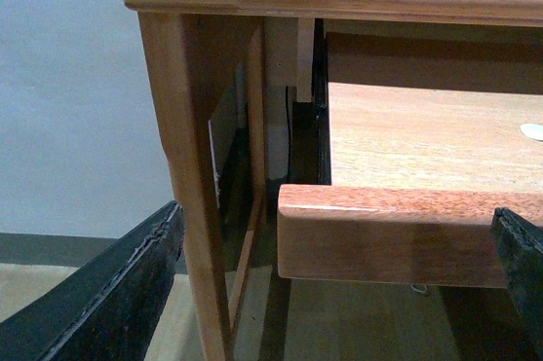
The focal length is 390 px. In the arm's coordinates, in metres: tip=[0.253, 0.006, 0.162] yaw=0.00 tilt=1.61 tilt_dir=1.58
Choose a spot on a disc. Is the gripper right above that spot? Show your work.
Disc: pixel (539, 130)
Spot straight below the gripper: below the picture
Gap right in the picture ≈ 0.162 m
Gap up in the picture ≈ 0.167 m
Picture right, in the arm's axes = (cos(yaw), sin(yaw)) = (cos(0.00), sin(0.00)) = (1.000, 0.000)
Picture up, in the arm's axes = (-sin(yaw), cos(yaw)) = (0.000, 1.000)
Move = gap right × picture right + gap up × picture up = 0.162 × (1.000, 0.000) + 0.167 × (0.000, 1.000) = (0.162, 0.167) m
New position = tip + move = (0.253, 0.006) + (0.162, 0.167) = (0.415, 0.173) m
Length of the move = √(0.162² + 0.167²) = 0.233 m
Lined up (within 0.02 m)? 0.233 ≥ 0.02, so no
